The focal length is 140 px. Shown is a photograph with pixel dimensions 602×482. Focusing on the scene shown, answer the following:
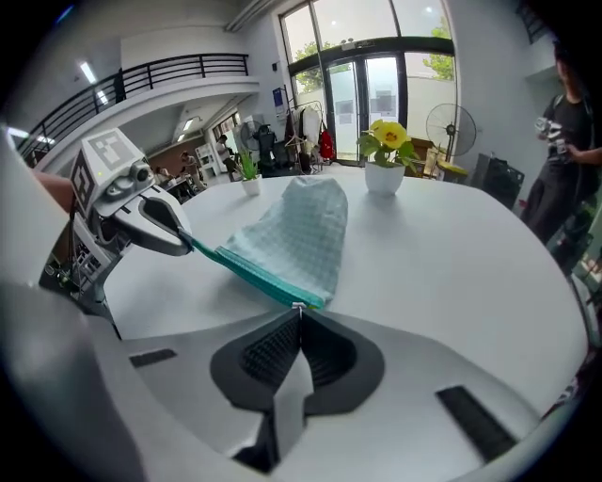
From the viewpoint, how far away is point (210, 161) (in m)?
4.129

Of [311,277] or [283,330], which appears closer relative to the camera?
[283,330]

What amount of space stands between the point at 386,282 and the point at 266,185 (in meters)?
0.427

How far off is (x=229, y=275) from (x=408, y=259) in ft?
0.772

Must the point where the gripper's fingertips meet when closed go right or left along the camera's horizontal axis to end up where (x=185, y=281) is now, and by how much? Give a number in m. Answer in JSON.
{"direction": "left", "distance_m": 0.167}

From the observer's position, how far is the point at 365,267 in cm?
15.6

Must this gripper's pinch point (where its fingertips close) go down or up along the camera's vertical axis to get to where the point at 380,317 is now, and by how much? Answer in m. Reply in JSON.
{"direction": "down", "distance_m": 0.021}

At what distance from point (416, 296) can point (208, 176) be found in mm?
5710

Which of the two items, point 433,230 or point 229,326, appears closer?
point 229,326

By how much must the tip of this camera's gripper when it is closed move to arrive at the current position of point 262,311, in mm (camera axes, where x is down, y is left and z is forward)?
(22, 32, 27)

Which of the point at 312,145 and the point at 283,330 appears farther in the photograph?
the point at 312,145

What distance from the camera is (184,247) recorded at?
0.493 ft

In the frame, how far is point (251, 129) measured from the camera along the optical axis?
3269mm

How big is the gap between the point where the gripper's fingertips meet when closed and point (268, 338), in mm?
42

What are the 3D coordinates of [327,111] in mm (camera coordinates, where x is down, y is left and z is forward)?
(-2858, -601, 2532)

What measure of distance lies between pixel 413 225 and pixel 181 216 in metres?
0.360

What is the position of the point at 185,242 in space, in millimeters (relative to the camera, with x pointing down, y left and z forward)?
(5, 149, 153)

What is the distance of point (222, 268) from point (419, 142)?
2.943 metres

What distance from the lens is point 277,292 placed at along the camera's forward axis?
13.3 cm

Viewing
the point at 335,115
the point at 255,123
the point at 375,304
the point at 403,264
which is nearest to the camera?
the point at 375,304

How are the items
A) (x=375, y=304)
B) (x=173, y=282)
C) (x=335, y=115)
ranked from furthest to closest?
(x=335, y=115) → (x=173, y=282) → (x=375, y=304)

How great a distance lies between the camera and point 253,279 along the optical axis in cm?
13.7

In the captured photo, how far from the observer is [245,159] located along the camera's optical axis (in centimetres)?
35.0

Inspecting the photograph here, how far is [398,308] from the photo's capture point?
113mm

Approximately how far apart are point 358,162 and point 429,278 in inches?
137.93

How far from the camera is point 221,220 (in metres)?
0.303

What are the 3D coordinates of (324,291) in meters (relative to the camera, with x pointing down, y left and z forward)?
(0.055, -0.025, 0.140)
